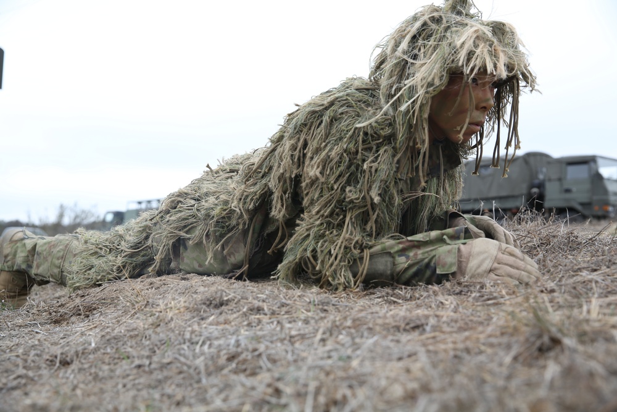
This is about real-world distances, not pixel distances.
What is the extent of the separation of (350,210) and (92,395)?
125 cm

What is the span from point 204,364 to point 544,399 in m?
0.88

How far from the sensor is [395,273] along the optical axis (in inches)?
84.4

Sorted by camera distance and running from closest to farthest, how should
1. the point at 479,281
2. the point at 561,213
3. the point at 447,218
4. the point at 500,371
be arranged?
1. the point at 500,371
2. the point at 479,281
3. the point at 447,218
4. the point at 561,213

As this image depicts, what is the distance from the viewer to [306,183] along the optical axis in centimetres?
226

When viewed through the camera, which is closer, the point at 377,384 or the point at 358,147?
the point at 377,384

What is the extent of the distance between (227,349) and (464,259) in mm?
1089

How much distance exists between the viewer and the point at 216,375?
1.33 meters

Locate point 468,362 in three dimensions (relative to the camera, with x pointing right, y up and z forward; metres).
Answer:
(0.37, -0.36, 1.14)

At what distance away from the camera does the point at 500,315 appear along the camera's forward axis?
1.48 m

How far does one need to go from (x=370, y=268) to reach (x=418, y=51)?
101 cm

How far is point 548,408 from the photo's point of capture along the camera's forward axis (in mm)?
874

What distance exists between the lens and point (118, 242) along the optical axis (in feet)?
10.5

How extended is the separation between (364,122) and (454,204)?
1.16 metres

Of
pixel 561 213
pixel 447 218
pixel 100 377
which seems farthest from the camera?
pixel 561 213

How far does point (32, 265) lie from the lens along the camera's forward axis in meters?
3.34

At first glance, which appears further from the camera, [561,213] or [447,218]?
[561,213]

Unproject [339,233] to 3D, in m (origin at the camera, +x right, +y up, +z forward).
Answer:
(0.14, -0.12, 2.19)

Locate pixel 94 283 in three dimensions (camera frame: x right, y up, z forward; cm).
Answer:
(-130, -47, 300)

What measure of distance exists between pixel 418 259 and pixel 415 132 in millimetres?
560

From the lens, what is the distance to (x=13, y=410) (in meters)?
1.21

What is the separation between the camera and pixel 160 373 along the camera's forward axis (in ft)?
4.60

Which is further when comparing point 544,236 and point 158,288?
point 544,236
